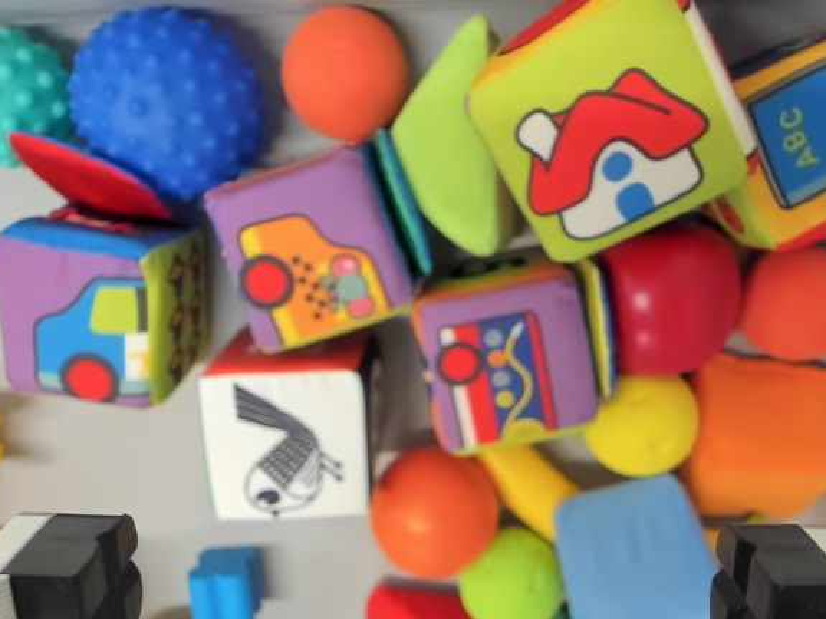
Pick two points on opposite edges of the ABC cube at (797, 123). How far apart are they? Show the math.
True size: about 8.5 cm
Edge pixels: (797, 49), (797, 247)
Apparent size = 247 - 49 = 198 px
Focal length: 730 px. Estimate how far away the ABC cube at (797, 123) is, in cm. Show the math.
Depth = focal length * true size / apparent size = 730 * 8.5 / 198 = 31.3 cm
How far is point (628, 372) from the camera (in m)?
0.380
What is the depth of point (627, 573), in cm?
37.6
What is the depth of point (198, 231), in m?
0.380
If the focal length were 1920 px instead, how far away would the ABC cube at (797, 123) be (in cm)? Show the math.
Depth = focal length * true size / apparent size = 1920 * 8.5 / 198 = 82.4 cm
